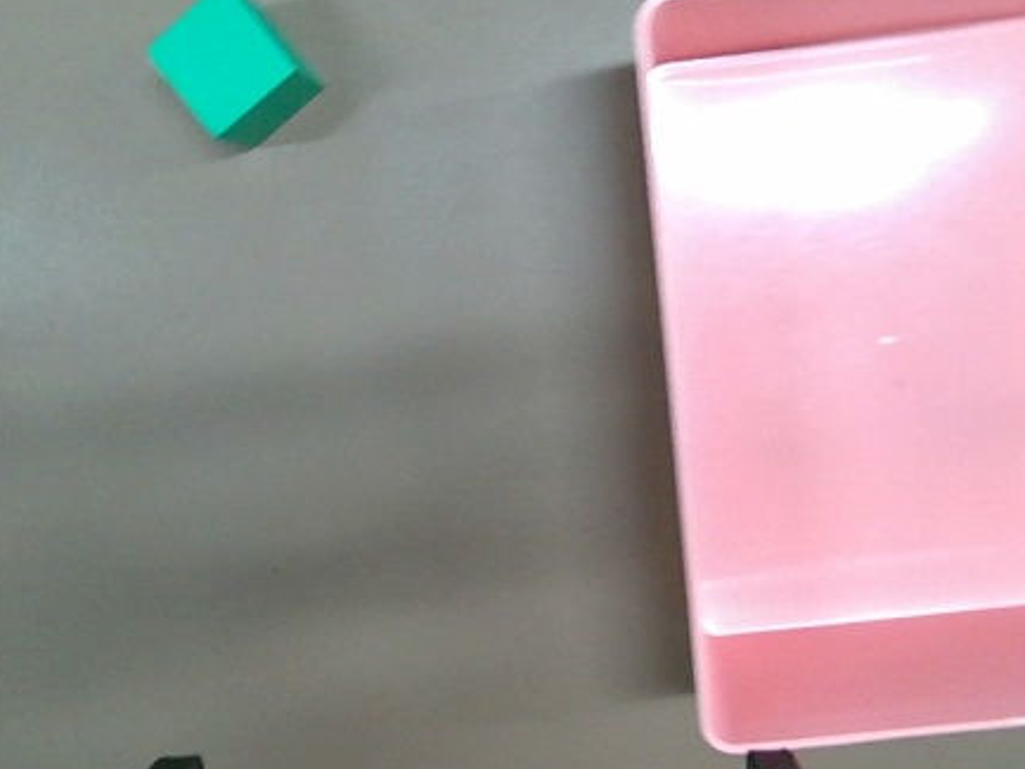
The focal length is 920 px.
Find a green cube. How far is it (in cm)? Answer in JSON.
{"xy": [226, 60], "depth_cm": 39.4}
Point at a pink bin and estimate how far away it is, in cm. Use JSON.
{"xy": [967, 190], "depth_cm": 44.8}
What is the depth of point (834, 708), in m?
0.43
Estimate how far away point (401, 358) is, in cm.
47.6
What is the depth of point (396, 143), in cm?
45.1
